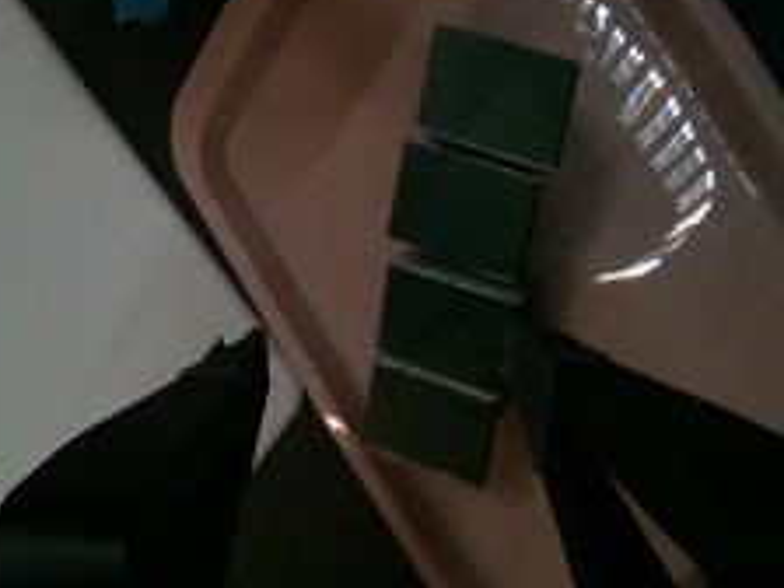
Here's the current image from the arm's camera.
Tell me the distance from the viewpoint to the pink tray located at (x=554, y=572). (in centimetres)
around 19.3 centimetres
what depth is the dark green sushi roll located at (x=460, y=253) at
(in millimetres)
around 154 millimetres
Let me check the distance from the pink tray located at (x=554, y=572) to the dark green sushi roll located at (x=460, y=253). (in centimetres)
around 10.1 centimetres
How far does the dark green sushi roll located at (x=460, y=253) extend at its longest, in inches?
around 1.5 inches
